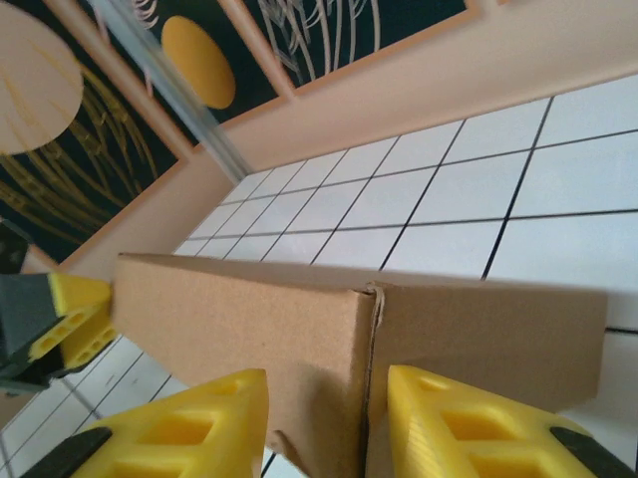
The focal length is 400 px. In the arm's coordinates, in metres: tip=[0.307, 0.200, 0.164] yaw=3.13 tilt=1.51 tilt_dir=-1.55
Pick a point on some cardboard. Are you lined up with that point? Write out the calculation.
Cardboard: at (326, 329)
Going straight down, the gripper lands at: (327, 388)
Gap right in the image ≈ 0.005 m
Gap up in the image ≈ 0.010 m
Image right, in the arm's axes = (cos(yaw), sin(yaw)) = (cos(3.13), sin(3.13)) = (-1.000, 0.012)
Image up, in the arm's axes = (-sin(yaw), cos(yaw)) = (-0.012, -1.000)
Move = gap right · image right + gap up · image up = 0.005 · (-1.000, 0.012) + 0.010 · (-0.012, -1.000) = (-0.005, -0.010) m
Goal = tip + move = (0.307, 0.200) + (-0.005, -0.010) = (0.302, 0.190) m
Distance to move = √((-0.005)² + (-0.010)²) = 0.011 m
Lined up (within 0.02 m)? 0.011 < 0.02, so yes
